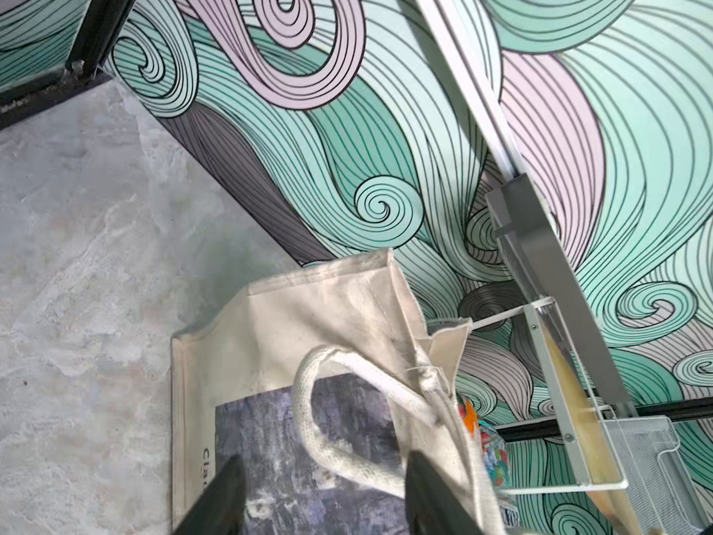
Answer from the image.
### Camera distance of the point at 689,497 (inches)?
27.7 in

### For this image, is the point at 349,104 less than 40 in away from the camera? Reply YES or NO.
YES

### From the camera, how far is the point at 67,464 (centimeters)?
26.2 cm

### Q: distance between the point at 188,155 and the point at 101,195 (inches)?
6.5 in

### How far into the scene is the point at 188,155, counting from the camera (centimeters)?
51.0 cm

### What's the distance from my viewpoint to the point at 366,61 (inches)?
17.8 in

